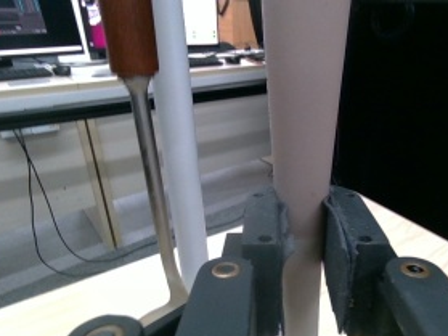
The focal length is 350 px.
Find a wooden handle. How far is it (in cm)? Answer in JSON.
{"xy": [138, 42], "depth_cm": 12.0}
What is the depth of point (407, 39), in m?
1.227
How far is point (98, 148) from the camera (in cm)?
137.3
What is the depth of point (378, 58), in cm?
134.6
